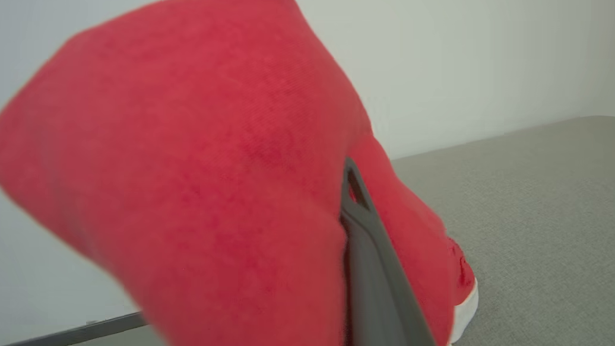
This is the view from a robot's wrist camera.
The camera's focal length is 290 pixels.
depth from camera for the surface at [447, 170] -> Roughly 500 millimetres
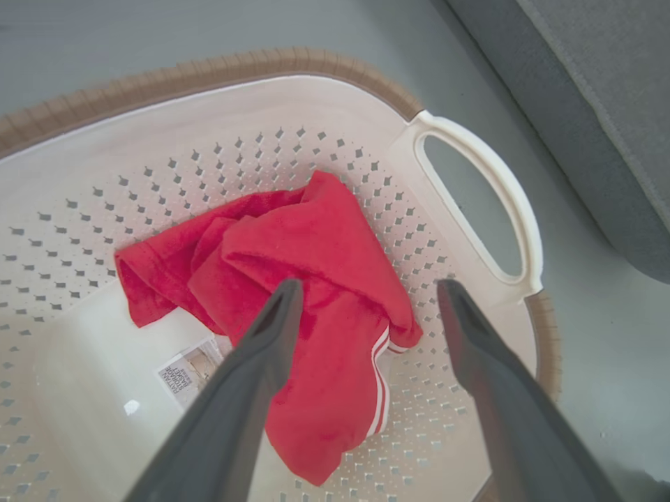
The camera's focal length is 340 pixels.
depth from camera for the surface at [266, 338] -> Roughly 82 millimetres
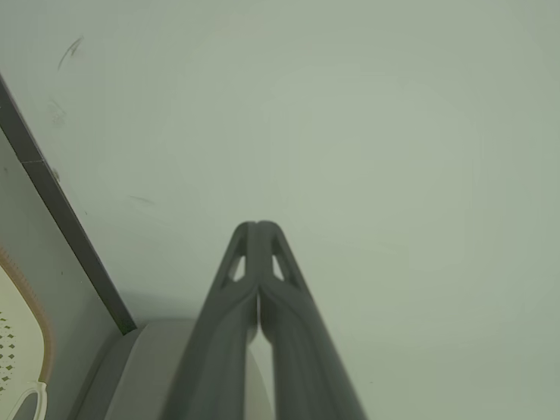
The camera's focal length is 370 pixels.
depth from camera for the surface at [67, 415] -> Roughly 654 millimetres
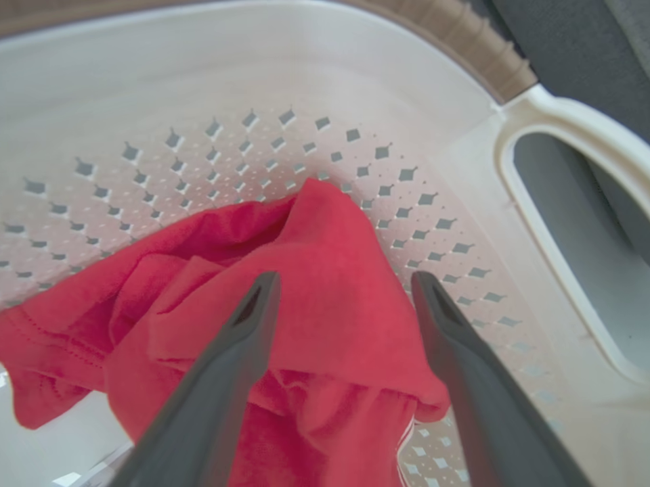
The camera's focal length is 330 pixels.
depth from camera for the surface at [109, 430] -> Roughly 150 millimetres
